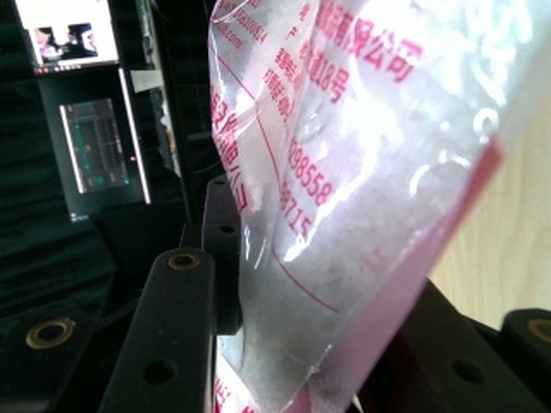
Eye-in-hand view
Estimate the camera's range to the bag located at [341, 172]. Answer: Maybe 6.3 cm.
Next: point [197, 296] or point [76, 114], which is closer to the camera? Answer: Pretty sure it's point [197, 296].
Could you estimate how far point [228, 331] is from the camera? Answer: 8.7 cm, roughly.
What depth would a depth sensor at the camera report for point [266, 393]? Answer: I'd estimate 8.3 cm.
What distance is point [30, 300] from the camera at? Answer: Looks like 228.8 cm.
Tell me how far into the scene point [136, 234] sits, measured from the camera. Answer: About 182.6 cm from the camera.
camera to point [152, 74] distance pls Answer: Maybe 132.8 cm.
